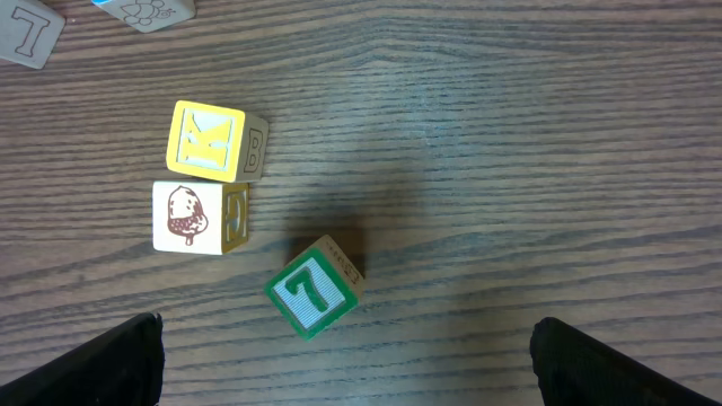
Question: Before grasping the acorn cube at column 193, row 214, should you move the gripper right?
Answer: no

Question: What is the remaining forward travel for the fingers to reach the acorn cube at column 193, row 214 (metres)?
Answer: 0.062

